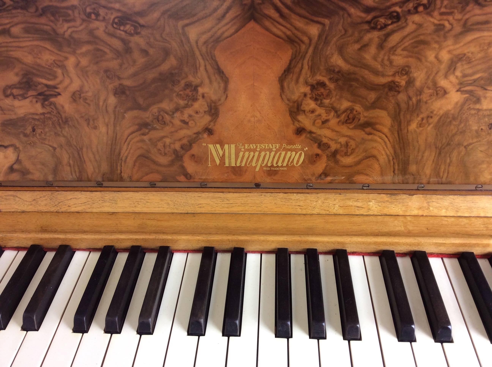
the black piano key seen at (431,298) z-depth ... 16 inches
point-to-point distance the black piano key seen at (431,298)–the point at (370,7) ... 10 inches
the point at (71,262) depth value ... 18 inches
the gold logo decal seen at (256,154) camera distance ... 17 inches
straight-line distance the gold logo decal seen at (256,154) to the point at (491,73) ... 8 inches
